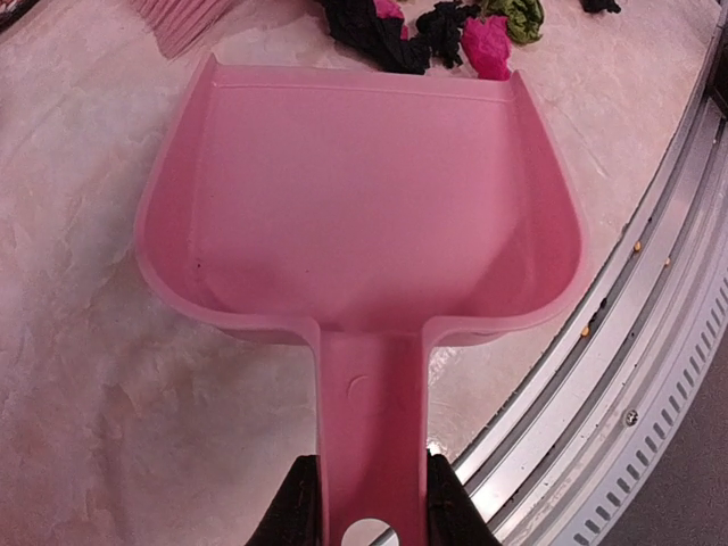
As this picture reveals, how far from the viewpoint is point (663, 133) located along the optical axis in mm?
231

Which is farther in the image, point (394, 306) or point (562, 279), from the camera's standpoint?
point (394, 306)

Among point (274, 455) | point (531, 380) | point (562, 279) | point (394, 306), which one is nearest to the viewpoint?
point (562, 279)

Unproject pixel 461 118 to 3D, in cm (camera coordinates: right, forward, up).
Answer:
(3.8, 14.9, 6.2)

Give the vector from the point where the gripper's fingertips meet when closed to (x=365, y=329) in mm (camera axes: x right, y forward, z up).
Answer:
(-1, 32, 33)

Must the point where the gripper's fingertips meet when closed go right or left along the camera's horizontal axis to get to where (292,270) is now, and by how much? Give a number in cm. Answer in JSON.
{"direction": "left", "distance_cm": 2.5}

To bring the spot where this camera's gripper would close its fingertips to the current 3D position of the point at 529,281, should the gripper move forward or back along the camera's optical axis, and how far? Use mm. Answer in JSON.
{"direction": "forward", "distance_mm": 34}

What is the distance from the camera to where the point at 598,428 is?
19.6 centimetres

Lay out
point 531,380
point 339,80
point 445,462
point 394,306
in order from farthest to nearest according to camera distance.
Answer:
point 531,380
point 339,80
point 394,306
point 445,462

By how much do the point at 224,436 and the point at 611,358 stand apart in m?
0.215

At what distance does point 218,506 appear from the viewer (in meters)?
0.167

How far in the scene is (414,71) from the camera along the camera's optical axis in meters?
0.194

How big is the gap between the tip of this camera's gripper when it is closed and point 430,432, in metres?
0.099

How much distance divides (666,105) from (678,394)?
0.218 metres

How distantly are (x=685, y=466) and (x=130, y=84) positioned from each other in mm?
439

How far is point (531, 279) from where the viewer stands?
128 millimetres

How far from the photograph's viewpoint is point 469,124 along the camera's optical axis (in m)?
0.149

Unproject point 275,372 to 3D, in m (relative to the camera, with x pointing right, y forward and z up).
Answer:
(-0.041, 0.178, -0.045)

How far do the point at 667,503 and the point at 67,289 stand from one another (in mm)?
401

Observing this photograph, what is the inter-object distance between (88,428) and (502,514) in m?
0.223

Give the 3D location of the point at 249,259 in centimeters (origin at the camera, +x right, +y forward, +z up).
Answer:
(-3.8, 13.0, 0.5)

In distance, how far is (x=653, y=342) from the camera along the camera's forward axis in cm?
20.7

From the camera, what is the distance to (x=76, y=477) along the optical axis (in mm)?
156

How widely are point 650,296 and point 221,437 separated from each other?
260 mm

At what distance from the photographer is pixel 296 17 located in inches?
7.85

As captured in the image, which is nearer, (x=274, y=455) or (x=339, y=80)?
(x=339, y=80)

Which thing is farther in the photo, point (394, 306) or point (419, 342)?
point (394, 306)
